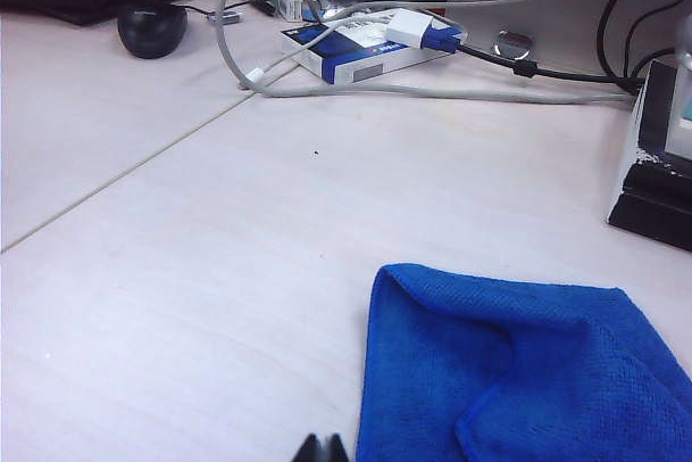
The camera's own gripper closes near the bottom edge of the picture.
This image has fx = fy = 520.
How much left-right adjustment before the fingers are lined up with the soft bright blue microfibre rag at (x=534, y=401)? I need it in centimetres.
Answer: right 8.1 centimetres
The soft bright blue microfibre rag at (x=534, y=401): still ahead of the fingertips after they advance 5.7 centimetres in the direction they face? Yes or no?
Answer: yes
